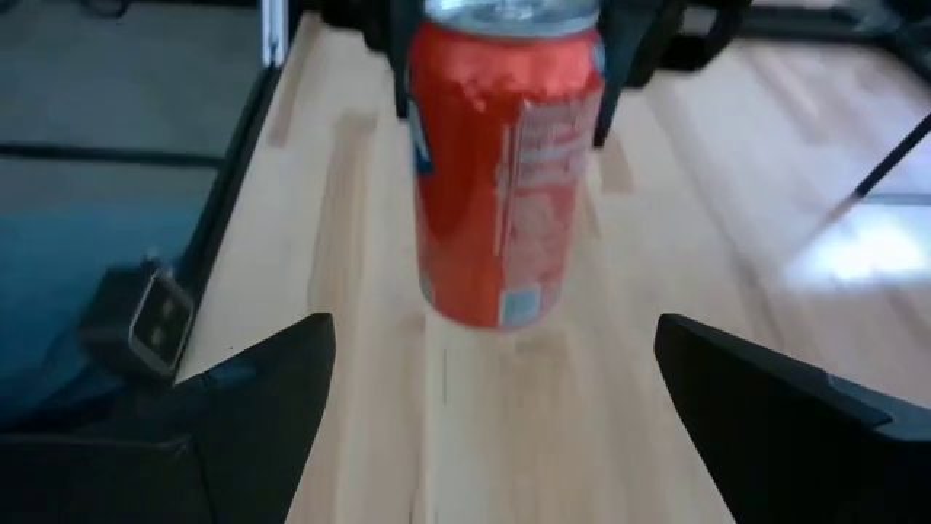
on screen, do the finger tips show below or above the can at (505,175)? below
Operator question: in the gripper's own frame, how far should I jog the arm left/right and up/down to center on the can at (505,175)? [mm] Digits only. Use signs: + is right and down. (3, -27)
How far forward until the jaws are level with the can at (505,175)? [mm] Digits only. 54
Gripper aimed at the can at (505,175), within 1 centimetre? no
